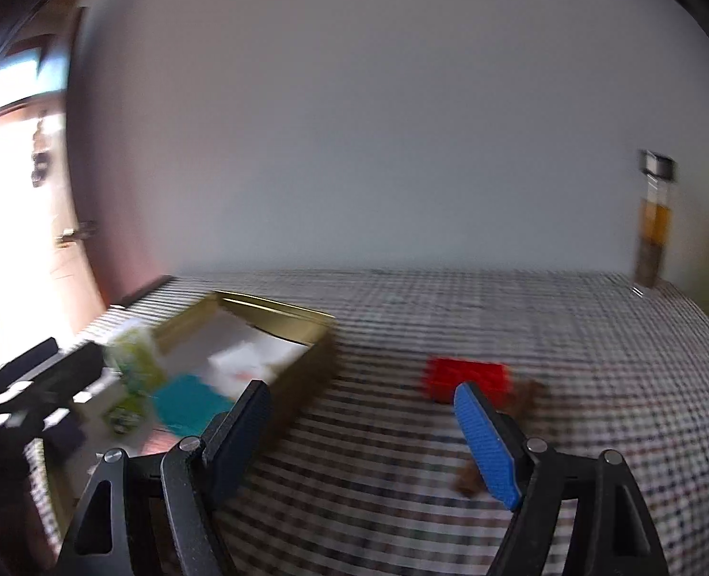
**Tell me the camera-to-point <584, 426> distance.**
5.8 inches.

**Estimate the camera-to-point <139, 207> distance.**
24.4 inches.

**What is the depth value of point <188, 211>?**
22.3 inches.

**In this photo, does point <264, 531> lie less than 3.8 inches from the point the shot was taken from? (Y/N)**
N.

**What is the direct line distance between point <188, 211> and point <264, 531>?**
24.9 inches.

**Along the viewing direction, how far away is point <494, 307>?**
12.7 inches.

